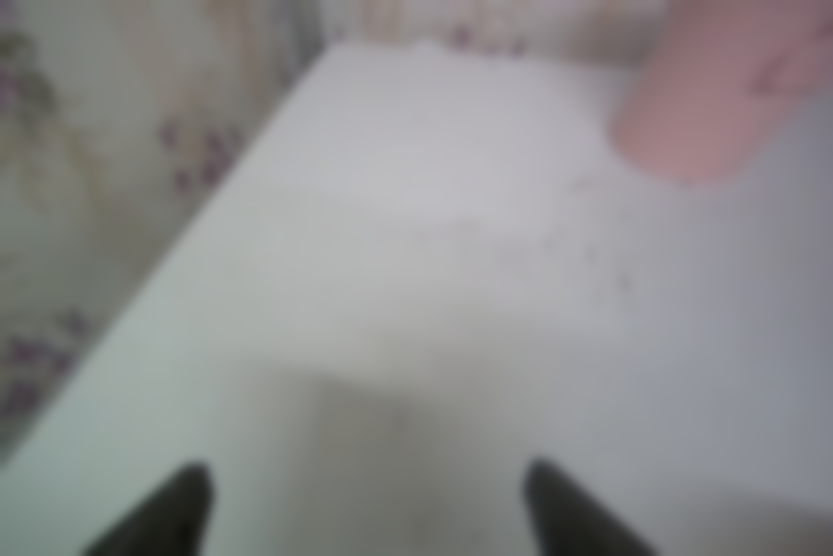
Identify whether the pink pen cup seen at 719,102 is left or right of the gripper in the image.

Right.

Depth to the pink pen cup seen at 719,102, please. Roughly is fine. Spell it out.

Twenty centimetres.

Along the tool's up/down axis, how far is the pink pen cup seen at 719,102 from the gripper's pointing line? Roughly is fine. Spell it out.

Up: nine centimetres.

